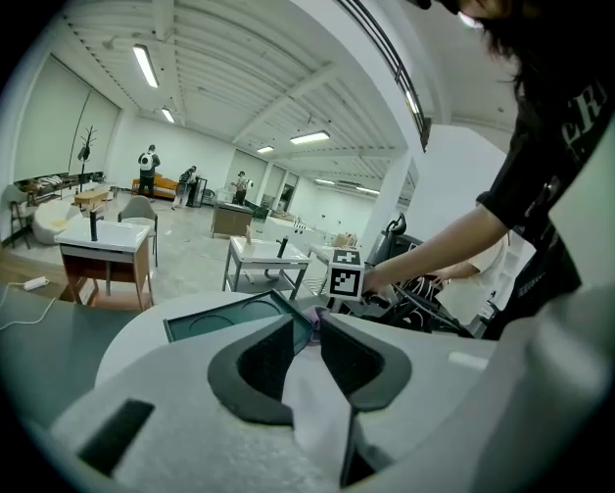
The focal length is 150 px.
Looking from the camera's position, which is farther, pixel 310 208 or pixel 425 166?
pixel 310 208

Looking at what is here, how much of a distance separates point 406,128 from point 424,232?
1.775 meters

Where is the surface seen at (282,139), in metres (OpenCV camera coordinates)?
(-0.712, -3.045, 3.630)

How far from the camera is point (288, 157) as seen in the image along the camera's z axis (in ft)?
14.929

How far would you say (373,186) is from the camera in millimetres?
4233

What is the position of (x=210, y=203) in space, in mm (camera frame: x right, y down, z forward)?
(-3543, -1552, 4692)

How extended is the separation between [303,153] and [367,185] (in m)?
2.273

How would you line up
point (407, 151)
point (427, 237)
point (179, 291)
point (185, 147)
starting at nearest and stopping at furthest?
1. point (179, 291)
2. point (407, 151)
3. point (427, 237)
4. point (185, 147)

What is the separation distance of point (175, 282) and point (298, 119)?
11.461ft

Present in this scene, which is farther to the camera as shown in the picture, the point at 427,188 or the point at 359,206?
the point at 359,206

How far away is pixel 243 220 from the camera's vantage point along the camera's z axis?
10.141 feet

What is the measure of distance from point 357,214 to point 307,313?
4.778 meters

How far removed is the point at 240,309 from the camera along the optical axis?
272mm

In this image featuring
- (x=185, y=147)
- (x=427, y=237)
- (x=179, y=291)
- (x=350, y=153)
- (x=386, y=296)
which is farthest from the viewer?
(x=185, y=147)

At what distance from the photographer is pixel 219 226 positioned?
285.2cm

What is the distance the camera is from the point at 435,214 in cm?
217.6

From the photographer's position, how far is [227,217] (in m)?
2.865

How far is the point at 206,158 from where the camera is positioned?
4.002 m

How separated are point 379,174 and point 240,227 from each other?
4026mm

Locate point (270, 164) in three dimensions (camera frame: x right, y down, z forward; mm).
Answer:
(-1185, -2652, 4317)

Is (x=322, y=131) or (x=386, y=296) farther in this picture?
(x=322, y=131)

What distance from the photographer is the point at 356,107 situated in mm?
1633

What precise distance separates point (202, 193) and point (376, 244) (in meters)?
5.431
